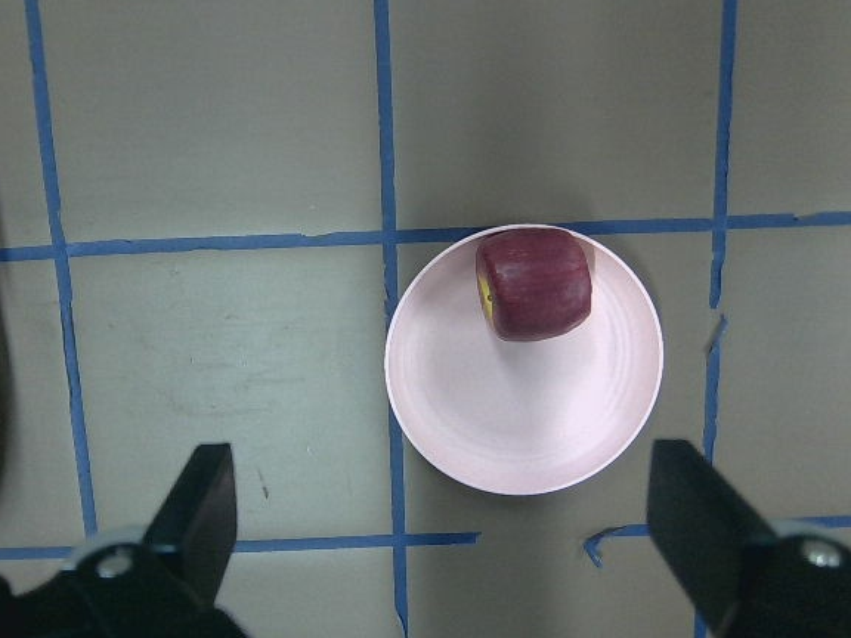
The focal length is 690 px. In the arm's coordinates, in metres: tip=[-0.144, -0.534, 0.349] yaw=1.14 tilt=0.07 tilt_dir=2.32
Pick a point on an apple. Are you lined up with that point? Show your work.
Apple: pixel (534, 279)
Going straight down, the gripper lands at: (403, 280)
Offset right in the picture ≈ 0.079 m
Offset up in the picture ≈ 0.009 m
Picture right, in the arm's axes = (cos(yaw), sin(yaw)) = (cos(1.14), sin(1.14)) = (0.418, 0.909)
Picture up, in the arm's axes = (-sin(yaw), cos(yaw)) = (-0.909, 0.418)
Move = offset right * picture right + offset up * picture up = 0.079 * (0.418, 0.909) + 0.009 * (-0.909, 0.418) = (0.025, 0.076) m
Goal = tip + move = (-0.144, -0.534) + (0.025, 0.076) = (-0.119, -0.458) m
Distance to move = sqrt(0.025^2 + 0.076^2) = 0.080 m
Lined up (within 0.02 m)? 0.080 >= 0.02, so no
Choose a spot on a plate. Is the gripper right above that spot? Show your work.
Plate: pixel (507, 417)
Going straight down, the gripper lands at: (403, 280)
Offset right in the picture ≈ 0.077 m
Offset up in the picture ≈ -0.105 m
Picture right, in the arm's axes = (cos(yaw), sin(yaw)) = (cos(1.14), sin(1.14)) = (0.418, 0.909)
Picture up, in the arm's axes = (-sin(yaw), cos(yaw)) = (-0.909, 0.418)
Move = offset right * picture right + offset up * picture up = 0.077 * (0.418, 0.909) + (-0.105) * (-0.909, 0.418) = (0.128, 0.026) m
Goal = tip + move = (-0.144, -0.534) + (0.128, 0.026) = (-0.016, -0.508) m
Distance to move = sqrt(0.128^2 + 0.026^2) = 0.131 m
Lined up (within 0.02 m)? 0.131 >= 0.02, so no
